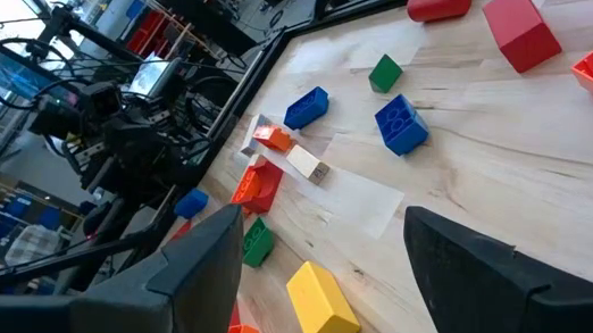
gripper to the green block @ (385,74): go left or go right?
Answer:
right
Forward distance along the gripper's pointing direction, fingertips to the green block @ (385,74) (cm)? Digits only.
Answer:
29.7
